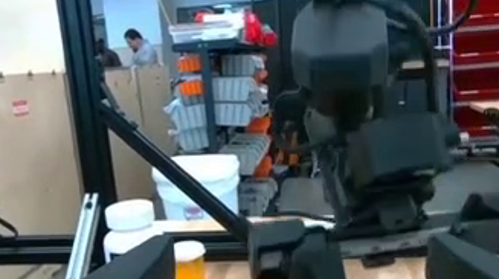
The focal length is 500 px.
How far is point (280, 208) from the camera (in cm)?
340.5
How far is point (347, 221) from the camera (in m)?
0.319
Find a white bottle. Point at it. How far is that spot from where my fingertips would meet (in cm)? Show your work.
Where the fingertips would meet: pixel (300, 252), depth ≈ 10.9 cm
White bottle: pixel (130, 214), depth ≈ 52.7 cm
Ahead = object depth - fingertip depth = 52.7 - 10.9 = 41.8 cm
Right of the fingertips ≈ -14.0 cm
Down from the fingertips ≈ 3.0 cm
Distance = sqrt(ahead^2 + right^2 + down^2) = sqrt(41.8^2 + (-14.0)^2 + 3.0^2) = 44.2 cm
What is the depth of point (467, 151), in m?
3.698
